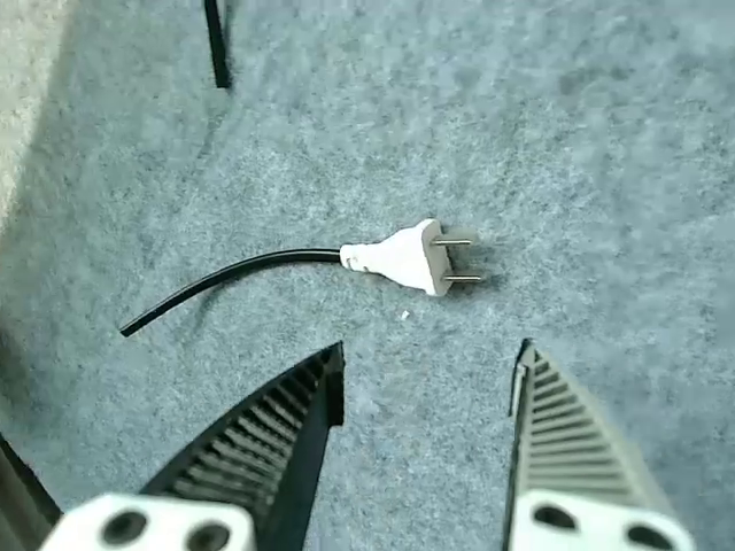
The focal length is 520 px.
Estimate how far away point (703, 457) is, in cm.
14.9
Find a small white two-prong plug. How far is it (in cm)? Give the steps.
Position in the image: (411, 257)
Edge pixels: (401, 229), (419, 288)
Size in the image = √((419 - 401)² + (288 - 229)²) = 62 px
True size ≈ 2.0 cm
Depth = focal length · true size / size in the image = 520 · 2.0 / 62 = 16.8 cm
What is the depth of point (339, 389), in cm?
12.1
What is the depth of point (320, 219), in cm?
19.3
